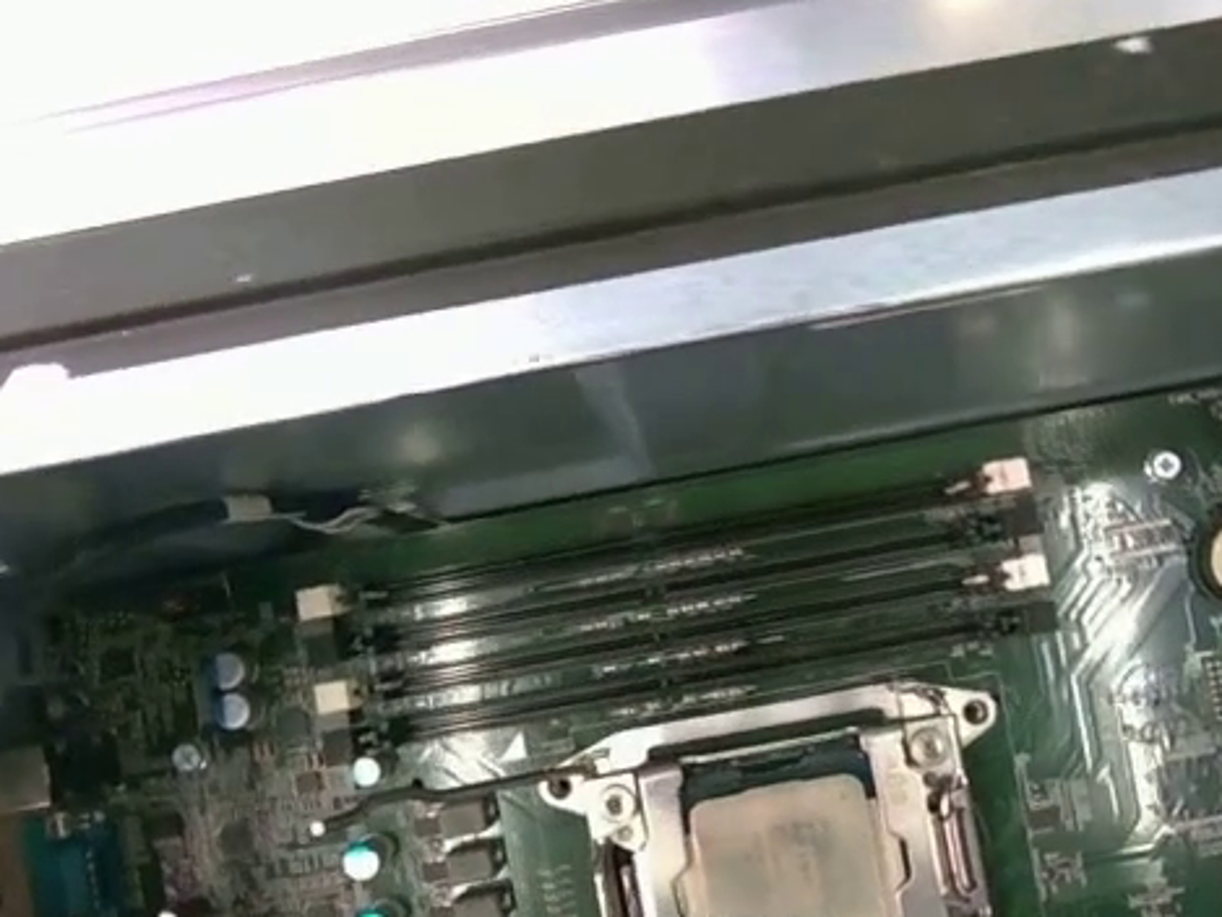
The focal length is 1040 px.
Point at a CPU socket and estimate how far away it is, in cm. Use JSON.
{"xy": [824, 806], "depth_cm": 22.2}
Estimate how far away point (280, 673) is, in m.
0.23
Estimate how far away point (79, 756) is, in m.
0.22
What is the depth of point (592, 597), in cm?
23.1
